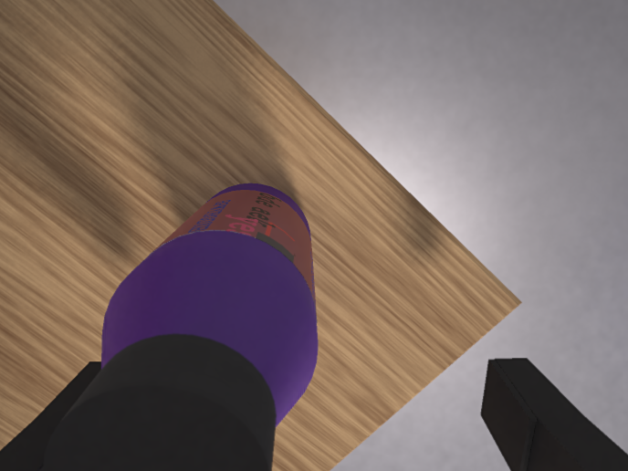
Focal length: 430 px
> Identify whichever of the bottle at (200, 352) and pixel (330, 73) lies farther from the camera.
It would be pixel (330, 73).
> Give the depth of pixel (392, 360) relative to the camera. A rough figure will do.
The depth is 18 cm.
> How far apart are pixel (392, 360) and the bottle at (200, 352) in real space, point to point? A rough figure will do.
It comes to 13 cm.
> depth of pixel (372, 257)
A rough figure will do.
Depth: 17 cm.
